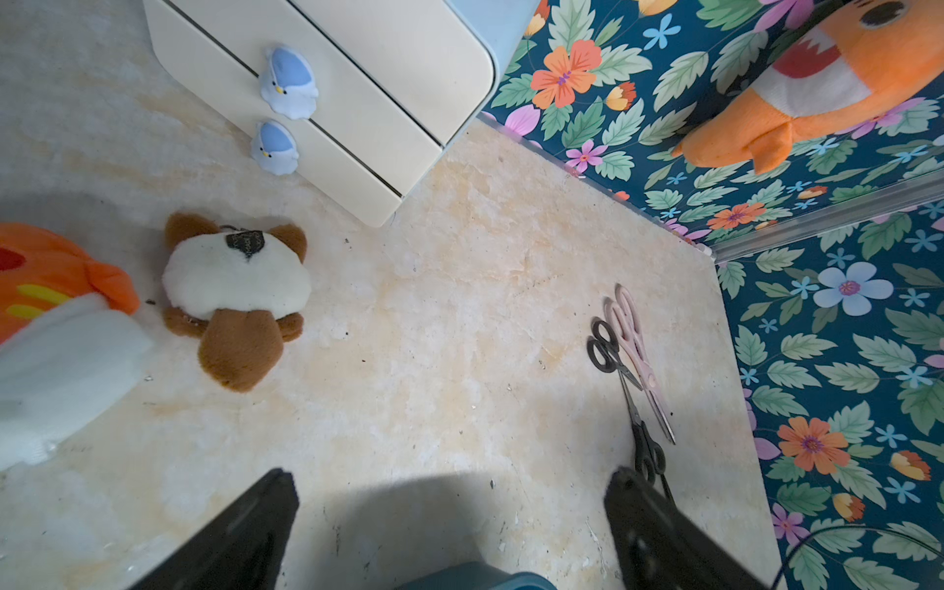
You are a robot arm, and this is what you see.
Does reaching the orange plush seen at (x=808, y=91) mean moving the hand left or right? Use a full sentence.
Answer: To reach the orange plush seen at (x=808, y=91), the hand has to go right.
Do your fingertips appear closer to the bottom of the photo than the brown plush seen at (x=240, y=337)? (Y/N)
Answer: Y.
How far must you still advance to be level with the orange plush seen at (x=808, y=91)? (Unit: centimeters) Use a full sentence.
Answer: In the pointing direction, the distance still to close between the jaws and the orange plush seen at (x=808, y=91) is 28.6 centimeters.
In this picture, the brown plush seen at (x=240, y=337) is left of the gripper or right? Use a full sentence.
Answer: To bring the tool in line with the brown plush seen at (x=240, y=337), nudge it left.
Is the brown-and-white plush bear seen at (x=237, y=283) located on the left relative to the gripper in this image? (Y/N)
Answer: Y
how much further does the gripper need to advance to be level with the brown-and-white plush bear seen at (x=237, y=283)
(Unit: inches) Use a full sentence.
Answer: The forward distance from the fingertips along the gripper's axis to the brown-and-white plush bear seen at (x=237, y=283) is 4.1 inches.
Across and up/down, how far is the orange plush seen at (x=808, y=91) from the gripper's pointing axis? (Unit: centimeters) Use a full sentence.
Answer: The sideways and vertical offset from the gripper's axis to the orange plush seen at (x=808, y=91) is 32.2 centimeters to the right and 11.0 centimeters up.
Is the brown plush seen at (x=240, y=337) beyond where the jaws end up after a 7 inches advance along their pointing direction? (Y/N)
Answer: N
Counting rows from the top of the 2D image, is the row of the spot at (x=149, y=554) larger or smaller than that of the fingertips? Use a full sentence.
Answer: The row number is larger for the spot at (x=149, y=554).
